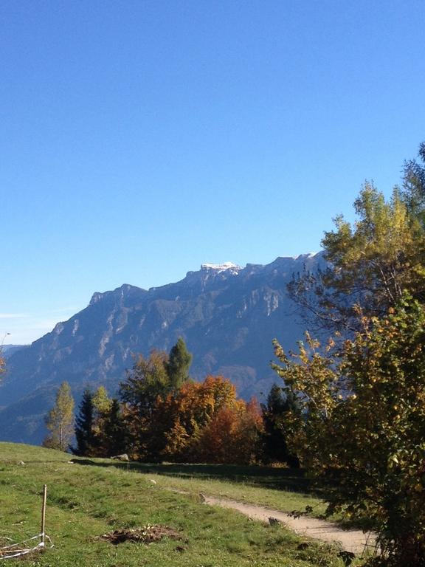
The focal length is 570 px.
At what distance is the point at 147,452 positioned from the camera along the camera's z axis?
6662 cm

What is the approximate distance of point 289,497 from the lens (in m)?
27.7

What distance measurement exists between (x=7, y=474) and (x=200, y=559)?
17672mm

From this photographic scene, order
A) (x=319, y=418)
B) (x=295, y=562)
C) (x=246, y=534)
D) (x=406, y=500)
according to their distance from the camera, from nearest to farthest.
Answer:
(x=406, y=500) → (x=319, y=418) → (x=295, y=562) → (x=246, y=534)

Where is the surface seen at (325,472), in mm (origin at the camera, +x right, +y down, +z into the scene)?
(1915, 3221, 9695)

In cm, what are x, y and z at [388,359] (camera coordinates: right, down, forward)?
(276, 118, 892)

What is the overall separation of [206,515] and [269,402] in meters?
34.3

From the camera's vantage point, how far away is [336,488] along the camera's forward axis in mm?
9711

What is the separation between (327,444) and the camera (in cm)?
941

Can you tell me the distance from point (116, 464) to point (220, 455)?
19.7m

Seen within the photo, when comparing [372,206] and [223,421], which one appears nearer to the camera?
[372,206]

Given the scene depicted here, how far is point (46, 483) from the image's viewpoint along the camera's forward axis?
2661 cm

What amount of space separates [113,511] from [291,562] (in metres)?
8.66

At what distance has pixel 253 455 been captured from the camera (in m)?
54.6

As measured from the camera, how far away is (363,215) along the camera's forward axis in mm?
32875

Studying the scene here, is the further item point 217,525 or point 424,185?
point 424,185

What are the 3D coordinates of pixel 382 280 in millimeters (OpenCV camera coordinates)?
(9325, -182, 31234)

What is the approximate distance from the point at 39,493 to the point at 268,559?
1358cm

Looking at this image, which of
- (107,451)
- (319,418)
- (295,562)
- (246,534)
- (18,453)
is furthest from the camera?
(107,451)

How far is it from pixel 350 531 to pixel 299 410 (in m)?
10.9

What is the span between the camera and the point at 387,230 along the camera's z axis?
103 ft

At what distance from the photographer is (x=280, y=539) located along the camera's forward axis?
56.1 feet

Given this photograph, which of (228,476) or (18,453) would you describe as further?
(18,453)
